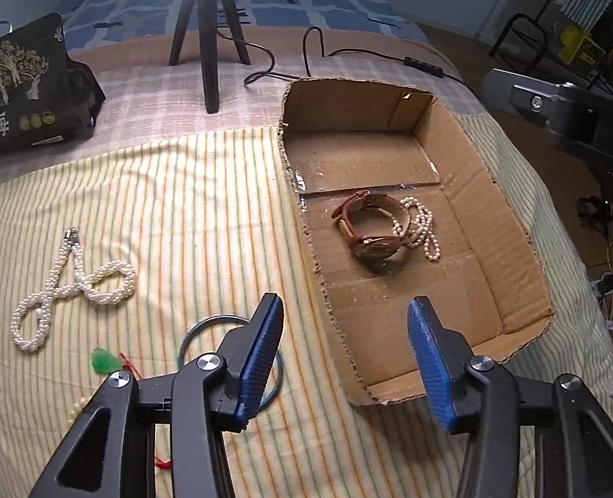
Looking at this photo, what's the depth of the open cardboard box at (506, 227) in centimetres? A rough figure will do. Leave out the unit. 23
What's the range from the camera to the black tripod at (208, 29) in centimetres? A rough figure will do. Leave out the unit. 26
Would the point at (566, 158) be farther from the viewpoint than the point at (315, 400)? Yes or no? Yes.
Between the point at (112, 122) and the point at (475, 18), which is at greater depth? point at (475, 18)
Out of the point at (247, 188) and the point at (240, 419), which one is the farther away? point at (247, 188)
quick q: the point at (357, 126) under 42 cm from the cam? Yes or no? Yes.
